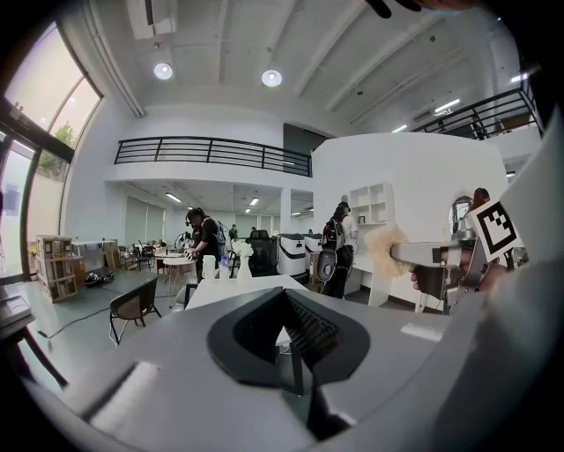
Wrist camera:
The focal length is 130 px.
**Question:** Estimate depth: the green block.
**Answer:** No green block in view.

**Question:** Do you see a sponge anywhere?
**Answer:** Yep.

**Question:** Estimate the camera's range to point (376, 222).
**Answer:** 1.92 meters.

